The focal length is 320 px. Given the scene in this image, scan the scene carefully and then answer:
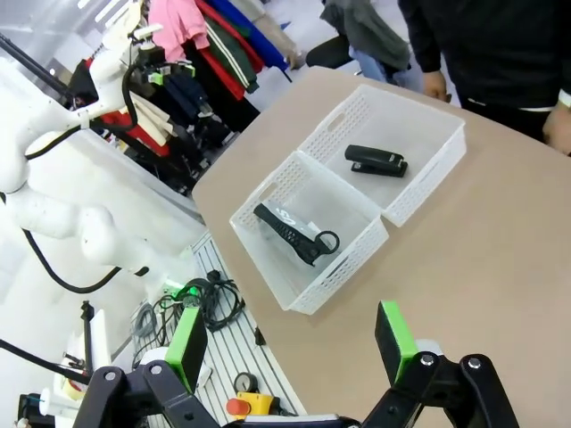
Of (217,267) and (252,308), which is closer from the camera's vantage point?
(252,308)

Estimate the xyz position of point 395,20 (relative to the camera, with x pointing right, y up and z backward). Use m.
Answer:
(1.046, 1.902, -2.553)

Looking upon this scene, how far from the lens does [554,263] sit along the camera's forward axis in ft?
1.10

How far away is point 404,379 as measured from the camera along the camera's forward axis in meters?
0.09

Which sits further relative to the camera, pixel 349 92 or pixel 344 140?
pixel 349 92

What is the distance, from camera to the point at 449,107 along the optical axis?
58.6cm

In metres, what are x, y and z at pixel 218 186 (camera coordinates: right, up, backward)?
(-0.205, 0.100, -0.965)

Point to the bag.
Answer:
[286,217]

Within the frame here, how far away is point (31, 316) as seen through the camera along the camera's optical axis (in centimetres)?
161.5

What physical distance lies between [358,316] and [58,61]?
16.787 feet

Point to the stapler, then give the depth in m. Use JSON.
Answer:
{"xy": [375, 160], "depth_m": 0.578}

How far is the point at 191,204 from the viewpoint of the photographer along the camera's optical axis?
256.3cm

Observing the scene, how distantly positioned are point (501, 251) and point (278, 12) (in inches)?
199.46

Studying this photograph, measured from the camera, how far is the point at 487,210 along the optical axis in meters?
0.44

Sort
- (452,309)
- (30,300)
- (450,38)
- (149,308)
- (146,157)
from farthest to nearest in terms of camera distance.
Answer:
(146,157) → (30,300) → (149,308) → (450,38) → (452,309)

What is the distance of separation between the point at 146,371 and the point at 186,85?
1.97 metres

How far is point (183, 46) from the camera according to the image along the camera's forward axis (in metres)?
1.63

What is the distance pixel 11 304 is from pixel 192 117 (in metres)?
1.74

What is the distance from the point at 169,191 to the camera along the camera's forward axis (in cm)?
241.1
